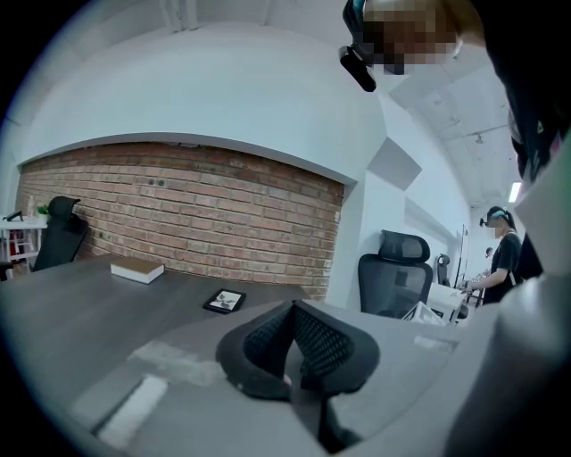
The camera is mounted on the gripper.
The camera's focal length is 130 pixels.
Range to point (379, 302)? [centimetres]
approximately 55.4cm
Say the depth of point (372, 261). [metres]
approximately 0.568m
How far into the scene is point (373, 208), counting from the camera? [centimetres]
approximately 65.6cm
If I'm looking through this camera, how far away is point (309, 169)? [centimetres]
approximately 67.6cm
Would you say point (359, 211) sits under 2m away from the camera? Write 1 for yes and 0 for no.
1
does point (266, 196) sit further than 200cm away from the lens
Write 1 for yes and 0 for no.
0
